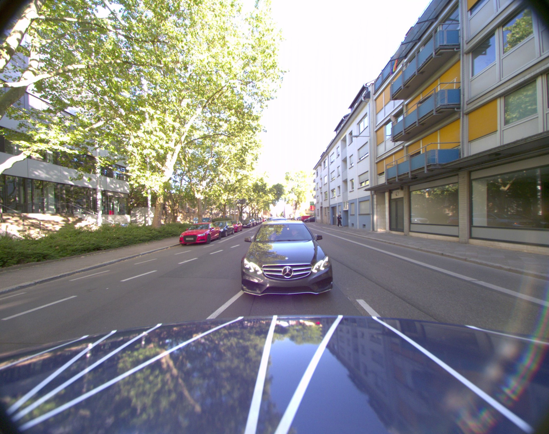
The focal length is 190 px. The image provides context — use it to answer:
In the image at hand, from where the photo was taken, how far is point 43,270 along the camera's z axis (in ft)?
22.4

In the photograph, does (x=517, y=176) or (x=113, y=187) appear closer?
(x=517, y=176)

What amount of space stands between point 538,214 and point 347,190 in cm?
1577

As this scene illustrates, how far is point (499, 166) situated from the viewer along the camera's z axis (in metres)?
7.55

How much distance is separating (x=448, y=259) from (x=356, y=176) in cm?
1534

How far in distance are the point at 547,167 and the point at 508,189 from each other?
9.12m

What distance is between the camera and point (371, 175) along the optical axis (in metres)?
17.2

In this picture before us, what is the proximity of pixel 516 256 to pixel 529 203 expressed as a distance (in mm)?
10250

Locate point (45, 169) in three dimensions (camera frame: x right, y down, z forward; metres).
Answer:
(-21.36, -4.63, 17.87)

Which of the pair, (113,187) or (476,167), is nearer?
(476,167)

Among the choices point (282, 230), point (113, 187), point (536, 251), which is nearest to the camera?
point (282, 230)

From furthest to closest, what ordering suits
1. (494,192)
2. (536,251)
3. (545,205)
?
(545,205) → (494,192) → (536,251)

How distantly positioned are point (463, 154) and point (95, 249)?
17.8m

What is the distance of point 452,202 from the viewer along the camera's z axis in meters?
12.7

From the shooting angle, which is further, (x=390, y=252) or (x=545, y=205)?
(x=545, y=205)

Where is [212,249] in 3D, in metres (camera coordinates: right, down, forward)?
(-3.66, 1.72, 11.14)

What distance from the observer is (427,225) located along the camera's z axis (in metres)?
11.4

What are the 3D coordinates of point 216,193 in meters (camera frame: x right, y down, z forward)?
(-9.38, -4.08, 30.56)

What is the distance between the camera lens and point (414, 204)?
1278 centimetres

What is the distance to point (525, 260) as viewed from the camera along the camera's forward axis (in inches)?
250

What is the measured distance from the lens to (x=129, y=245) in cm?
1136

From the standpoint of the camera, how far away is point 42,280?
577 cm

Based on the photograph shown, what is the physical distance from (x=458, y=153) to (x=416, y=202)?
434cm
